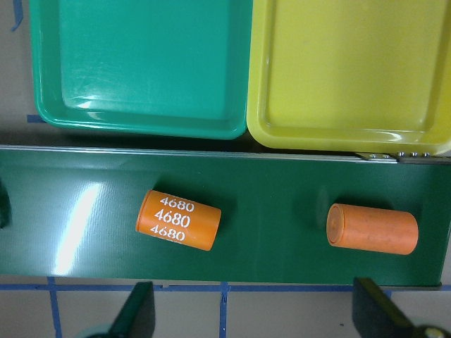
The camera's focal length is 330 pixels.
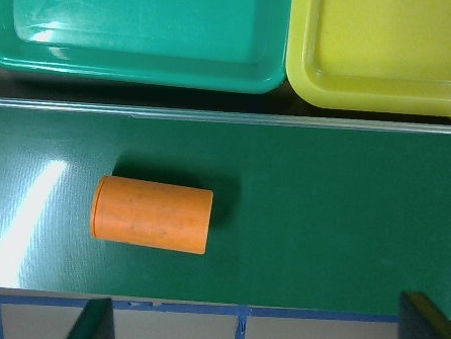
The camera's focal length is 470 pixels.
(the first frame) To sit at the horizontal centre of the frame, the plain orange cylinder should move left.
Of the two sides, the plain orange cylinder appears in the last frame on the left.
